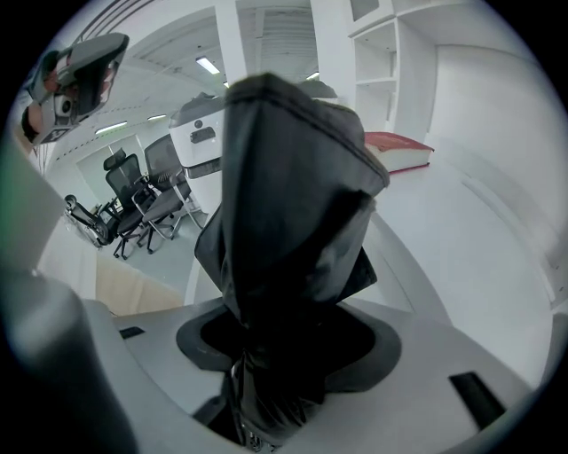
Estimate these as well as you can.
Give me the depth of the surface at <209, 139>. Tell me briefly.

It's roughly 27 in from the lens.

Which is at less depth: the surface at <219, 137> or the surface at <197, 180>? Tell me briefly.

The closer one is the surface at <219, 137>.

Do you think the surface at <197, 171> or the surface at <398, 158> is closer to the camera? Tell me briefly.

The surface at <398, 158>, it seems.

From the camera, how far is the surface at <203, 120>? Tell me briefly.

That's 23 in.

